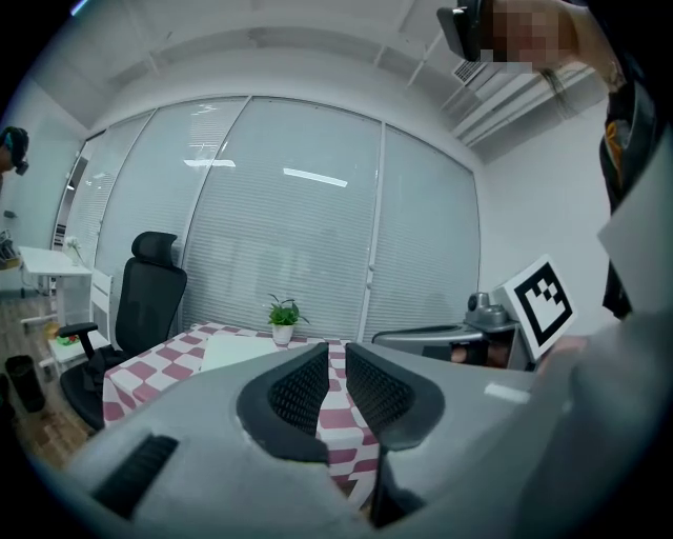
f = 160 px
The point at (347, 257) lies at roughly 91.7 centimetres from the camera.
The range from the camera to the point at (415, 320) is 99.5 centimetres.
In this image, the depth of the point at (259, 144) is roughly 82.2 centimetres.
